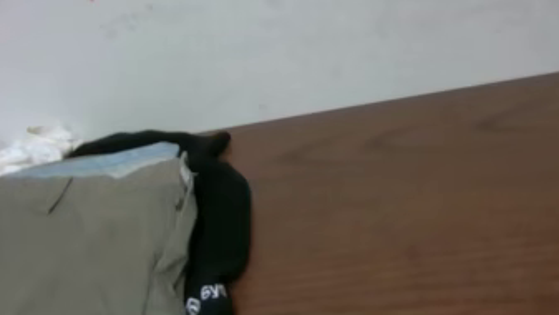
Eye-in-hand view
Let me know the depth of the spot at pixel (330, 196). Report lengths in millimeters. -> Around 461 mm.
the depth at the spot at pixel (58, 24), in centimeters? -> I'd say 59.4 cm.
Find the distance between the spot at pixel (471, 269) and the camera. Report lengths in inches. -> The camera is 13.5 in from the spot at pixel (471, 269).
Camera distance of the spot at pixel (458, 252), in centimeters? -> 36.1 cm from the camera.
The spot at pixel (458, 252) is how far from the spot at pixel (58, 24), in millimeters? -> About 462 mm.
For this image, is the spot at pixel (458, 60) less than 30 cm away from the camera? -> no
